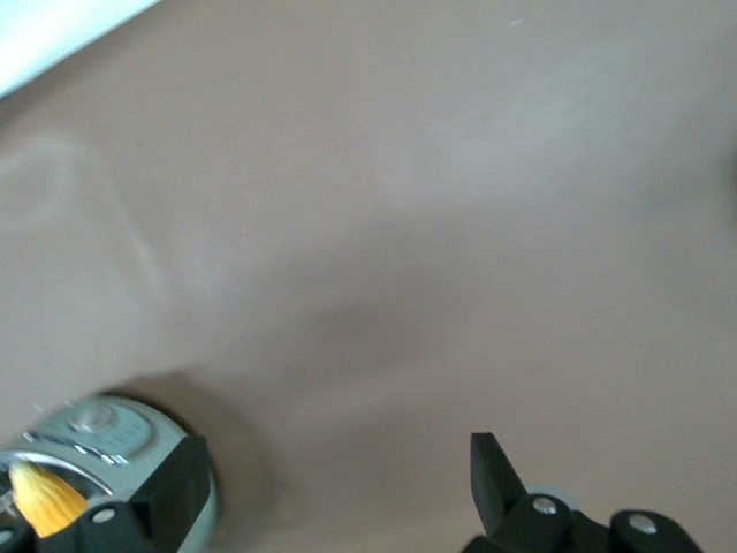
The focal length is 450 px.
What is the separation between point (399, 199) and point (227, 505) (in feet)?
1.458

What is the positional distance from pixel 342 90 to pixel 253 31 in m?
0.109

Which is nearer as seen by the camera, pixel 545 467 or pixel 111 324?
pixel 545 467

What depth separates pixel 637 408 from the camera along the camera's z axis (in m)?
0.460

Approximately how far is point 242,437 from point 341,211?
30.5cm

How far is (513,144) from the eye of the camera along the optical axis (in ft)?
1.410

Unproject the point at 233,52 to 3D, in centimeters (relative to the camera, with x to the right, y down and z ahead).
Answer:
(-14.2, -23.3, 45.6)

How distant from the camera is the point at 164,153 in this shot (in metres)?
0.491

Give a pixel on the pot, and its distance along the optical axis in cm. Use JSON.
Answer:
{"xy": [108, 438], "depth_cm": 47.0}

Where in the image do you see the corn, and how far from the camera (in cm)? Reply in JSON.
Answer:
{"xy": [45, 502], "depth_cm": 44.1}

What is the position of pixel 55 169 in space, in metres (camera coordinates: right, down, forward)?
(-0.369, -0.127, 0.517)

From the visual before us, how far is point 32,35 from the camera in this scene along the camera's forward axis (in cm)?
46.9

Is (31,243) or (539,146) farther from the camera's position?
(31,243)

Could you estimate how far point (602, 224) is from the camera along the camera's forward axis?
43.1 centimetres

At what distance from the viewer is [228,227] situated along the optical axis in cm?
49.6

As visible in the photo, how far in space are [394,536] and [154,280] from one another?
0.421 metres

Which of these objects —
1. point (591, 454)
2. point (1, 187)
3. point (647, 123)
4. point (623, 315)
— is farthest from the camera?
point (1, 187)

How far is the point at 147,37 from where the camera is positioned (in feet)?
1.531

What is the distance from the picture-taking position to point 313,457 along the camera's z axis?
21.09 inches
